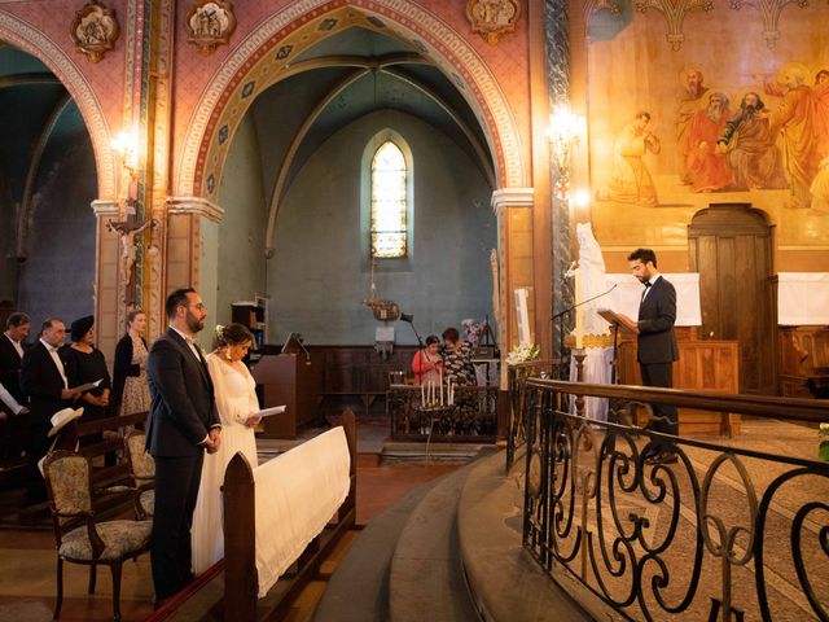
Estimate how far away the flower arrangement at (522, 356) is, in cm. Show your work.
Endpoints: (506, 357), (540, 350)
Physical span: about 36.9 cm
Span in pixels = sqrt((540 - 506)^2 + (357 - 350)^2) = 35 px
Focal length: about 610 px
Depth = focal length * physical span / span in pixels = 610 * 36.9 / 35 = 643.1 cm
